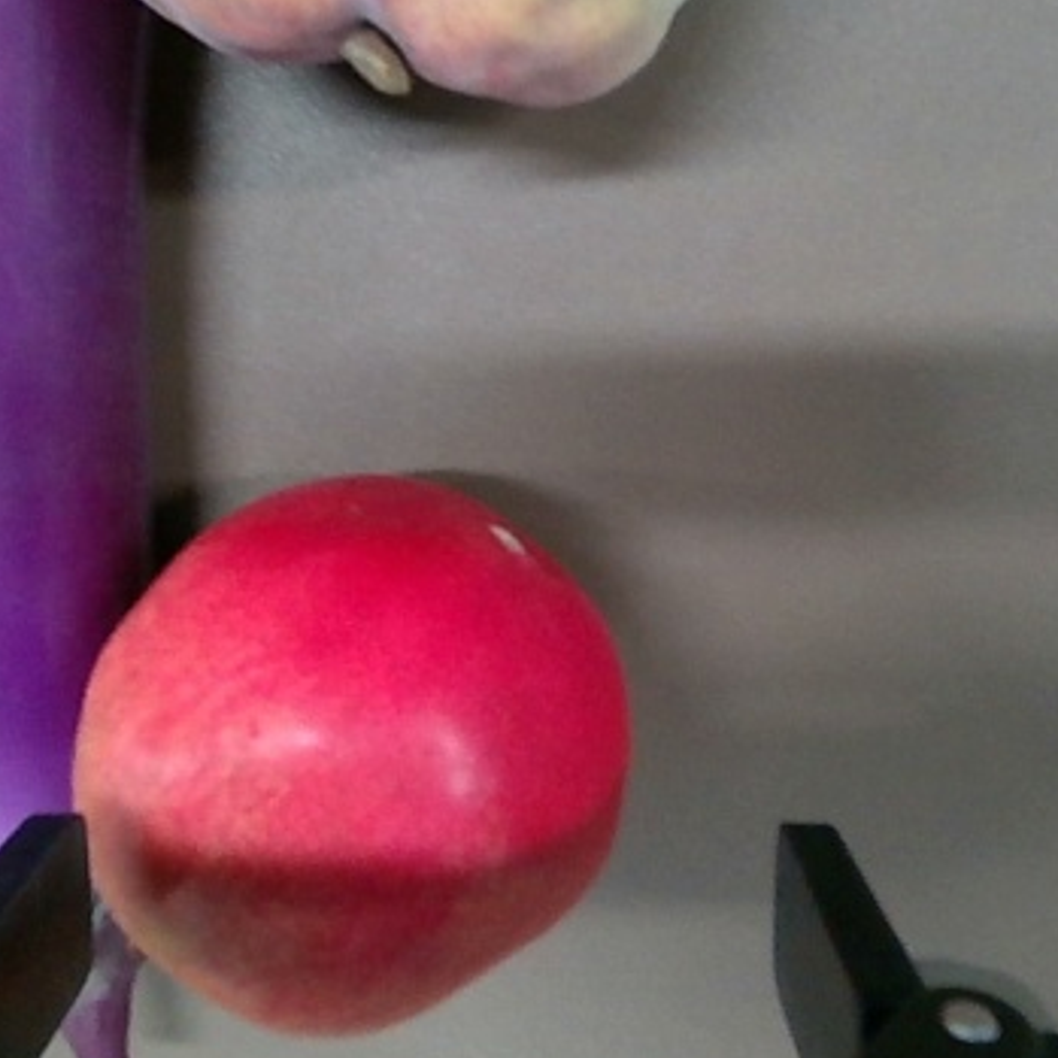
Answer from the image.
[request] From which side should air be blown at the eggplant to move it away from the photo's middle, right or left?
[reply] Right
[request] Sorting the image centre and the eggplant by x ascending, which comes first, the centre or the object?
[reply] The object
